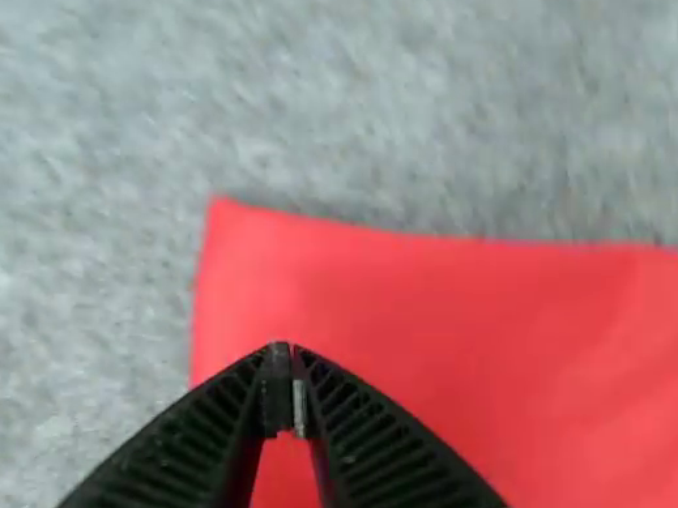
Give me the range from the camera to pixel column 38, row 50.
[A] 13.3 cm
[B] 82.6 cm
[C] 45.0 cm
[D] 24.5 cm
=> [A] 13.3 cm
Give me the range from the camera to pixel column 196, row 267.
[A] 32.5 cm
[B] 14.8 cm
=> [B] 14.8 cm
Give me the range from the camera to pixel column 221, row 383.
[A] 11.2 cm
[B] 18.1 cm
=> [A] 11.2 cm
Give me the range from the camera to pixel column 179, row 487.
[A] 14.9 cm
[B] 8.6 cm
=> [B] 8.6 cm
Give me the range from the camera to pixel column 318, row 320.
[A] 32.9 cm
[B] 15.4 cm
[C] 7.2 cm
[D] 3.4 cm
=> [B] 15.4 cm
